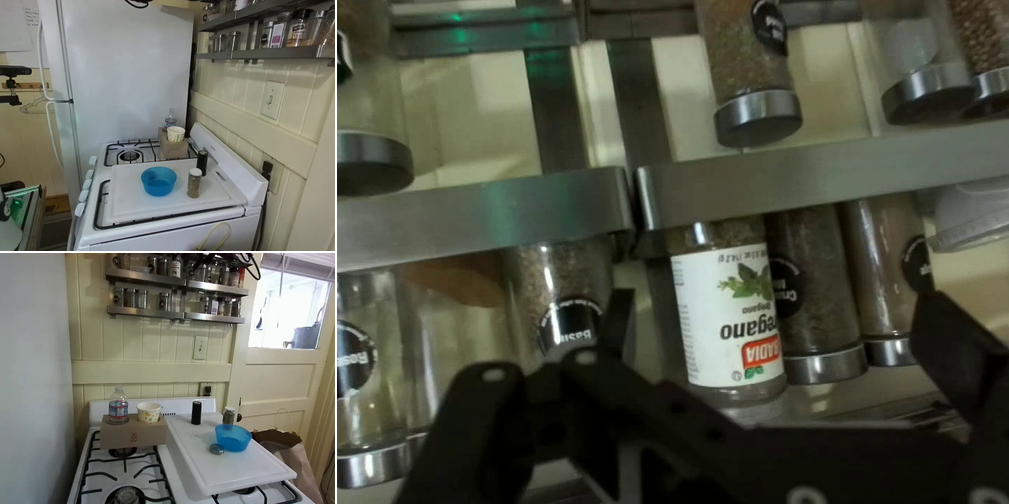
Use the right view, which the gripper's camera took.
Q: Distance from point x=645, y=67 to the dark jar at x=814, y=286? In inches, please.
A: about 6.1 inches
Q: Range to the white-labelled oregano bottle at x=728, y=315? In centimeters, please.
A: about 20.7 centimeters
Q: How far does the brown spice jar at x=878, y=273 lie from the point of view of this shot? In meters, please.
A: about 0.248 meters
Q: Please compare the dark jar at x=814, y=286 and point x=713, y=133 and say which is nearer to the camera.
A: the dark jar at x=814, y=286
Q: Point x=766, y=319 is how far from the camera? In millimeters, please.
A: about 213 millimeters
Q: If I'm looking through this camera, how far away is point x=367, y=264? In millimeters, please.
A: about 173 millimeters
